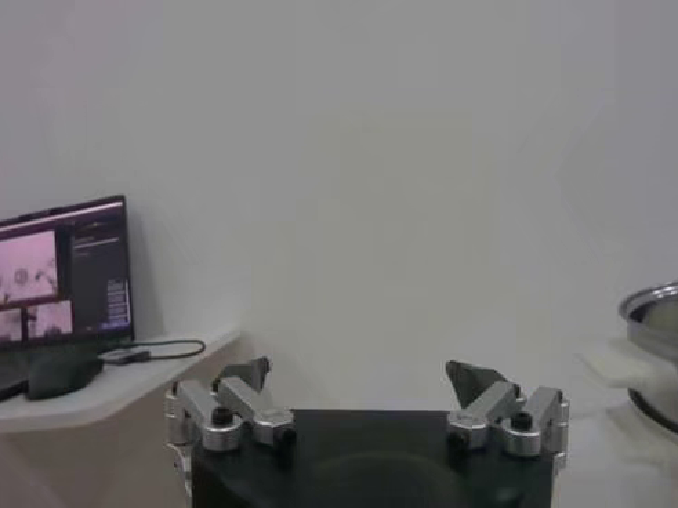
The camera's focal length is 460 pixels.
How far into the scene is the spot at (x=645, y=144), counting from the camera? I need it in centimeters. Digits only.
62.1
Find the distance between the spot at (x=310, y=193) and the camera. I need it in centimeters. Digits only.
74.2
Tell me the distance from the viewpoint to the spot at (x=20, y=126). I need it in centimeters. Digits only.
88.0
